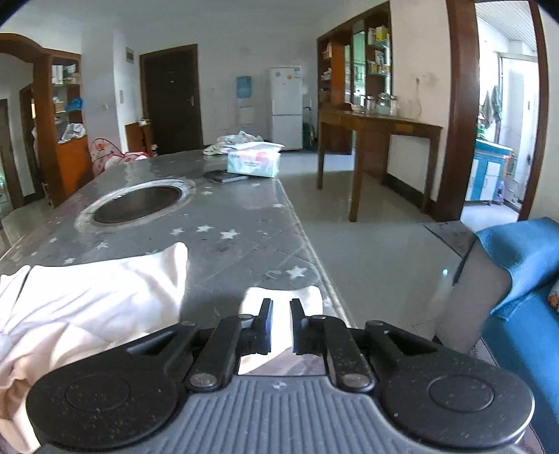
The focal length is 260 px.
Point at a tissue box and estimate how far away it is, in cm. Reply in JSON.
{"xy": [257, 161], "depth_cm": 61.5}
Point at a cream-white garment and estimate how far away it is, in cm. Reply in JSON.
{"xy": [69, 314], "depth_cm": 22.9}
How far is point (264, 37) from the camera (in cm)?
340.1
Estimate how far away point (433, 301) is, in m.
1.183
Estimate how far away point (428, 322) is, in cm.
107.3
